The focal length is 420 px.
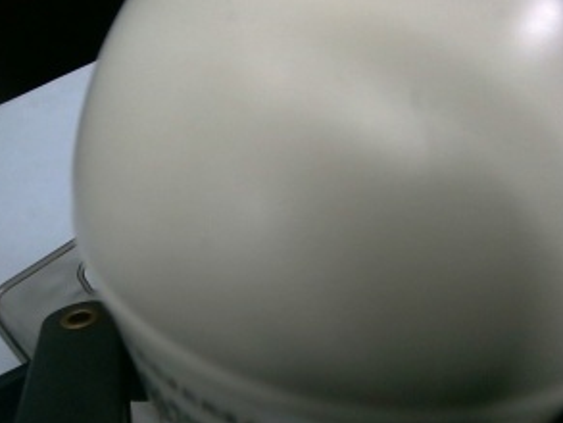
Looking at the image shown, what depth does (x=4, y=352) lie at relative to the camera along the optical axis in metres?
0.22

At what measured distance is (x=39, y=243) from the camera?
0.27 meters

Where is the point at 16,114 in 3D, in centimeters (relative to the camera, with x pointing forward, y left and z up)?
(34.4, 22.4, 8.2)

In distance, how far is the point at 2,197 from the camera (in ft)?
0.94

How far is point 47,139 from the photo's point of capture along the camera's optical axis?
1.072 feet

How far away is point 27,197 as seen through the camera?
0.947 ft

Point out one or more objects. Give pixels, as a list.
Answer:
- cream pump bottle (373,206)

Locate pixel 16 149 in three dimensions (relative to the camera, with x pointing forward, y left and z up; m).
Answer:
(0.318, 0.207, 0.049)

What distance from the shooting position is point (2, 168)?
0.30 m

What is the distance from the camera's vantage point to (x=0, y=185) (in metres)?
0.29

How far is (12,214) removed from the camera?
27.8 cm
